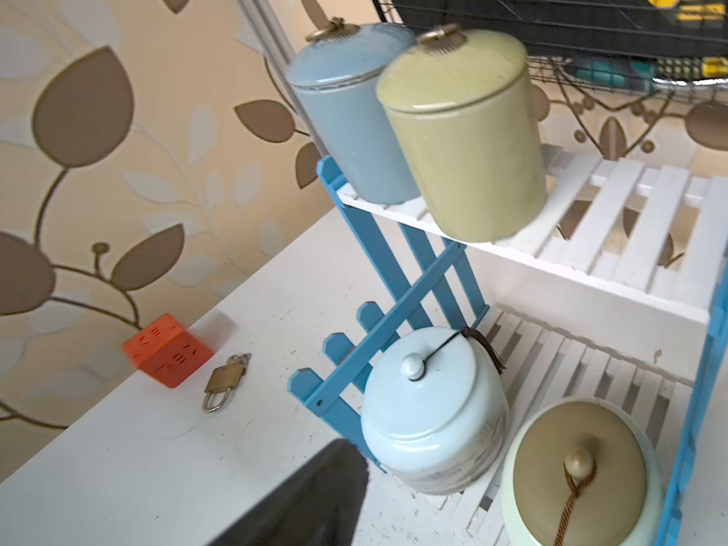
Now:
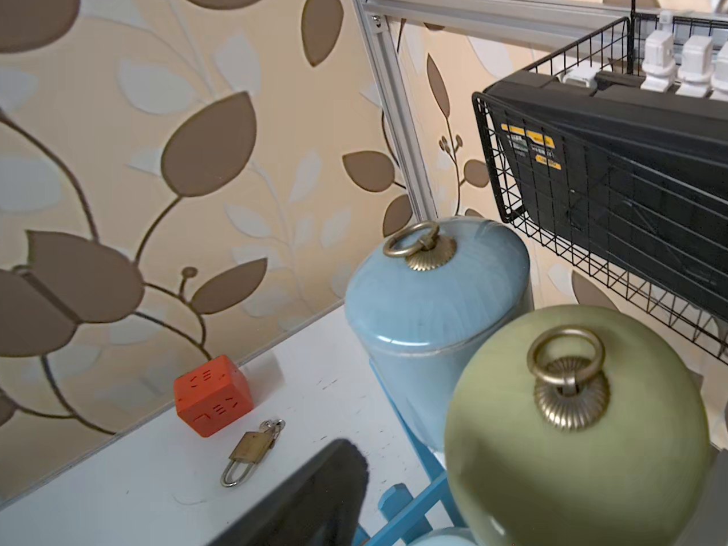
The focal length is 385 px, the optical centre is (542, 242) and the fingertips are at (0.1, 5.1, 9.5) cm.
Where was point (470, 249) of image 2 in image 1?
[369, 32]
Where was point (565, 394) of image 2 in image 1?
[440, 40]
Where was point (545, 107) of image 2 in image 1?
out of view
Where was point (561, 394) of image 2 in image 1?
[437, 43]
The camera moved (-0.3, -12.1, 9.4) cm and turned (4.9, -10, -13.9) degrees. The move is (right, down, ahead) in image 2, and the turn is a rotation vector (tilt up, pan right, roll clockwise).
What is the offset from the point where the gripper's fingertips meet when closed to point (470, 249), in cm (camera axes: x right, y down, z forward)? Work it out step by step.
In image 1: (369, 32)
Lens distortion: small, but non-square pixels can throw off triangulation
Depth by eye: about 16.7 cm
Right of the camera = (x - centre x) * depth / focal length = (470 - 542) * 16.7 / 385 = -3.1 cm
Down from the camera = (y - centre y) * depth / focal length = (249 - 242) * 16.7 / 385 = 0.3 cm
Offset = (right, down, depth) - fingertips = (-3.1, 0.3, 16.7) - (0.1, 5.1, 9.5) = (-3.2, -4.8, 7.2) cm
Between the fingers? no
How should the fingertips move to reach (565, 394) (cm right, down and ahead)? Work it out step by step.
In image 1: (440, 40)
Lens distortion: small, but non-square pixels can throw off triangulation
Depth by eye: about 10.9 cm
Right of the camera: about 0.6 cm
Down from the camera: about 4.0 cm
Offset = (right, down, depth) - fingertips = (0.6, 4.0, 10.9) - (0.1, 5.1, 9.5) = (0.5, -1.1, 1.4) cm
Between the fingers? no
